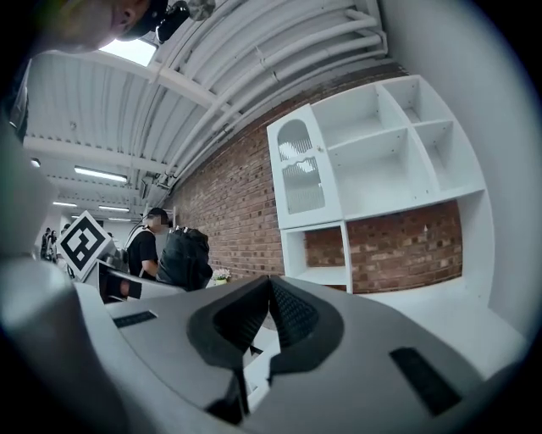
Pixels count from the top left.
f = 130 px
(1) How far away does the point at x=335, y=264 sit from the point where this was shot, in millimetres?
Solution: 707 mm
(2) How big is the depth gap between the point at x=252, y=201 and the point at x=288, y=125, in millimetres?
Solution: 502 mm
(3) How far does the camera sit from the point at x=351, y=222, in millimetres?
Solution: 683 mm
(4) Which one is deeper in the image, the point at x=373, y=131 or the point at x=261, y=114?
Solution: the point at x=261, y=114
